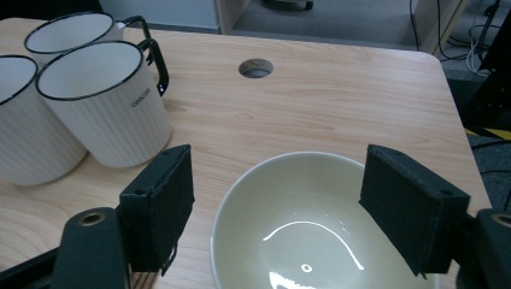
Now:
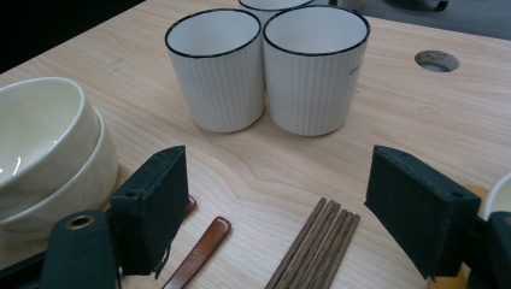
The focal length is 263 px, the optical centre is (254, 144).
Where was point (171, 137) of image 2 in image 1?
out of view
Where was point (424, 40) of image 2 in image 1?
[249, 50]
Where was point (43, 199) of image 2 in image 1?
out of view
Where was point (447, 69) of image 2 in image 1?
[269, 73]
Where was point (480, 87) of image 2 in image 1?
[286, 87]
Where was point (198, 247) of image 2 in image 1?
out of view
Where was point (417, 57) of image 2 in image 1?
[243, 66]
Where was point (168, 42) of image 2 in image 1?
out of view
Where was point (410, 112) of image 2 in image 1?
[228, 121]
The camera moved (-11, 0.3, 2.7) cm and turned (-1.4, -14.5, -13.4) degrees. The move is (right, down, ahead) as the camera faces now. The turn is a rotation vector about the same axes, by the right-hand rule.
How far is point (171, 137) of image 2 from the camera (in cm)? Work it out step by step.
In image 1: out of view, so can't triangulate
Depth ≈ 28.3 cm
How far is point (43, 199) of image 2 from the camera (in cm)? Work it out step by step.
In image 1: out of view, so can't triangulate
Depth ≈ 16.8 cm
